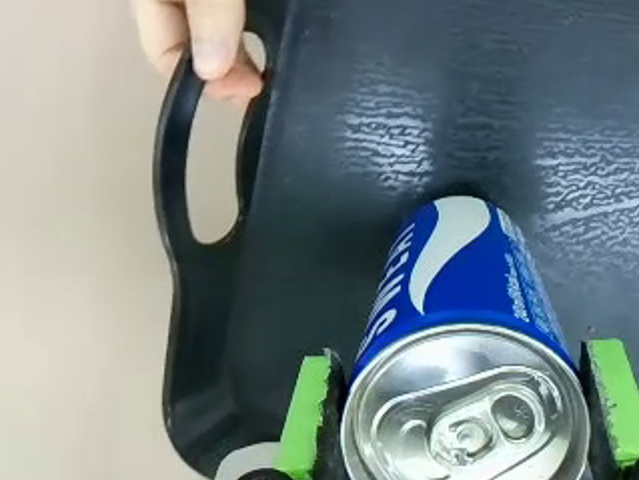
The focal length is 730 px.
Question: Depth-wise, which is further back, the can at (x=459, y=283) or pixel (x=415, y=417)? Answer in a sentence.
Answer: Of the two, the can at (x=459, y=283) and pixel (x=415, y=417), the farther is the can at (x=459, y=283).

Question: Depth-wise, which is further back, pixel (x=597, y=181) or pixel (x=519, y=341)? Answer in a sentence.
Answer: Of the two, pixel (x=597, y=181) and pixel (x=519, y=341), the farther is pixel (x=597, y=181).

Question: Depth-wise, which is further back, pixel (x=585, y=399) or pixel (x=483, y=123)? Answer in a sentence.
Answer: Of the two, pixel (x=585, y=399) and pixel (x=483, y=123), the farther is pixel (x=483, y=123).

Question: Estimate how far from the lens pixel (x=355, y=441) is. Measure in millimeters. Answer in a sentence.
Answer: In camera coordinates, pixel (x=355, y=441) has a depth of 138 millimeters.

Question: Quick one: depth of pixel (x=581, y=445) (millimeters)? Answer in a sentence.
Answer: The distance from the camera to pixel (x=581, y=445) is 131 millimeters.

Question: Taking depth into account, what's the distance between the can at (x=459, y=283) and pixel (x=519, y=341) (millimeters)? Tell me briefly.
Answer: Straight-line distance, the can at (x=459, y=283) to pixel (x=519, y=341): 27 millimeters.

